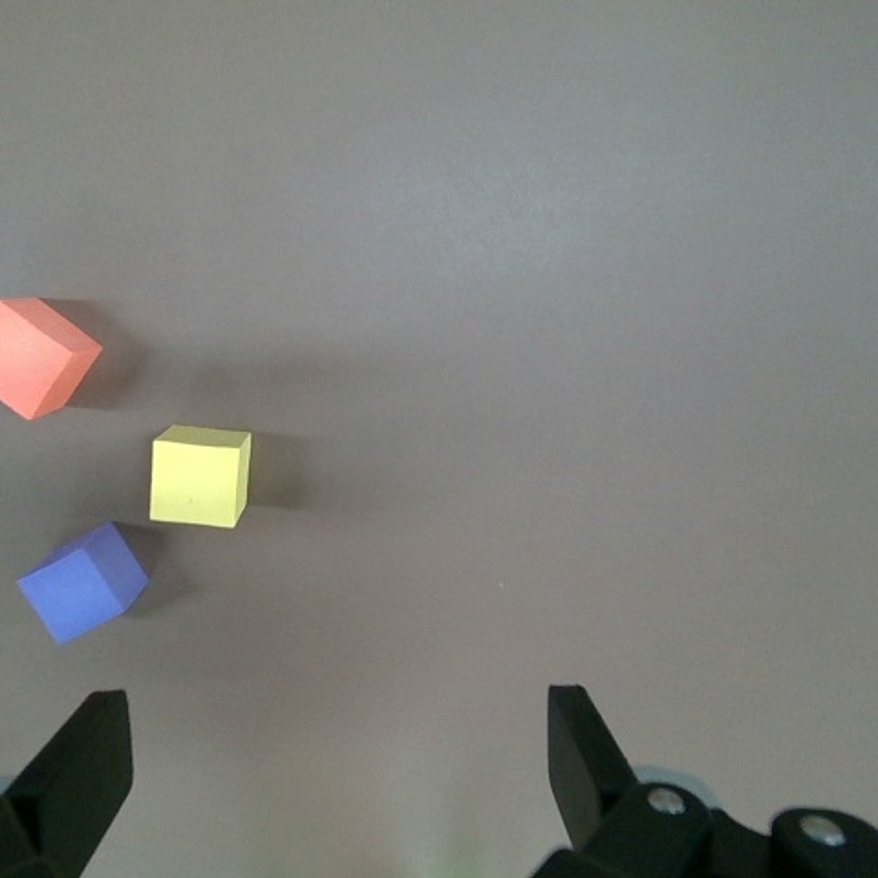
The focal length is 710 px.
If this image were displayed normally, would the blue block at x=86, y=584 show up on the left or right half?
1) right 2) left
2
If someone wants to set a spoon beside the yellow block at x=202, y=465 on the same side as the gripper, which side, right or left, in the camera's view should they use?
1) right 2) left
1
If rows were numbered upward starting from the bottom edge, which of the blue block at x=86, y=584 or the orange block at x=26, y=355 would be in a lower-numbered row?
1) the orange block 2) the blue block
2
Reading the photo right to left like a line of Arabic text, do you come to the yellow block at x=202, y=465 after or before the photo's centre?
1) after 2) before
1
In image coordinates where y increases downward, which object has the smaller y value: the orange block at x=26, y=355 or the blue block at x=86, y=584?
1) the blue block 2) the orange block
2
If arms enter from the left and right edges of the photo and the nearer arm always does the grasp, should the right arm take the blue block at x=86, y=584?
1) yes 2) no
2
